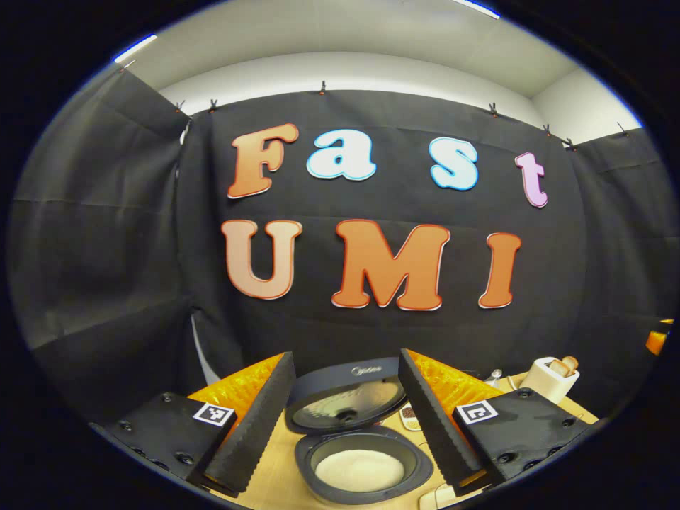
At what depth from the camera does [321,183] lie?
0.733 m

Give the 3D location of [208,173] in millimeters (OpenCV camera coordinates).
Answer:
(-564, -400, 797)

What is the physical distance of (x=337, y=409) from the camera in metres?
0.296

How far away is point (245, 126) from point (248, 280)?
0.730m

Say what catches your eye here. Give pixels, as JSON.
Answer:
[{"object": "rice cooker", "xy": [359, 446]}]

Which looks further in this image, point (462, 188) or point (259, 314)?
point (259, 314)

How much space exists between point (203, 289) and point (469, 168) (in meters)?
1.188

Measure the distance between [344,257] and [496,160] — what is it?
769 mm

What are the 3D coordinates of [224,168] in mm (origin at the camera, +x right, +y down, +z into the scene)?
(-460, -395, 762)

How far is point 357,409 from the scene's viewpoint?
31.2 centimetres

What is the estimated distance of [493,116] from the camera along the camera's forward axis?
2.254 feet

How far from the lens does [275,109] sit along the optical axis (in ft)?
2.462

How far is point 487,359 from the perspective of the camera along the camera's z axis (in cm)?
68.7

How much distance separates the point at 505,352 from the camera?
0.682 m

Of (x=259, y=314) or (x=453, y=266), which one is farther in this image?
(x=259, y=314)

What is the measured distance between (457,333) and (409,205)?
0.549 meters

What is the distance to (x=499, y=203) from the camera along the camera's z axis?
0.688 m

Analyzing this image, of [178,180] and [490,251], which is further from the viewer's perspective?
[178,180]
